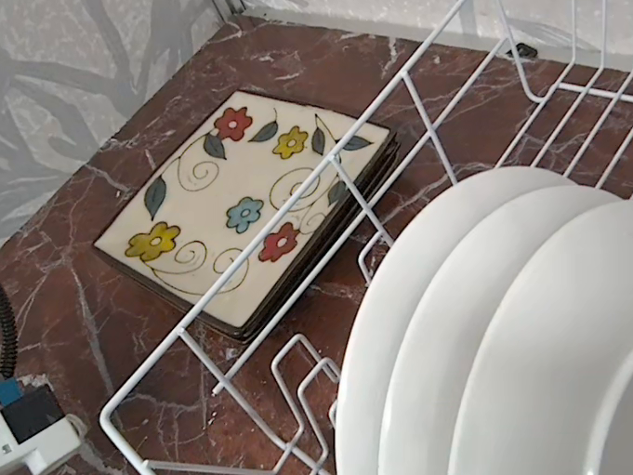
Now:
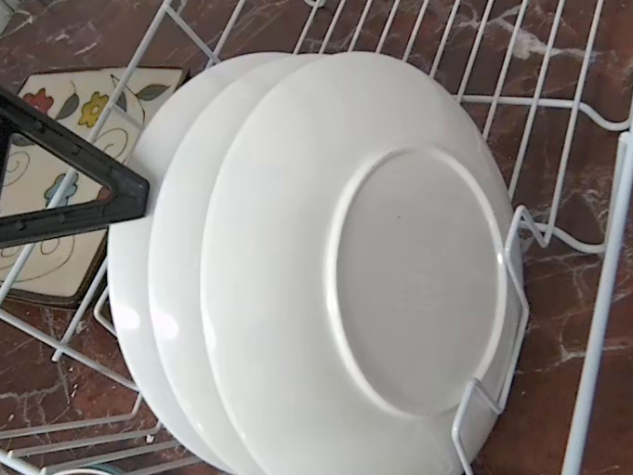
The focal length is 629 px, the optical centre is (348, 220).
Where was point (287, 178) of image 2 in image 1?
[570, 331]
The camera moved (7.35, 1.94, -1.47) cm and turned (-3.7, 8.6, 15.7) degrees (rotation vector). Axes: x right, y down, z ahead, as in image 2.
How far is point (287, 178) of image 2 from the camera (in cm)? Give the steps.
In image 1: (570, 331)
Lens distortion: small, but non-square pixels can throw off triangulation
Depth ≈ 24.7 cm
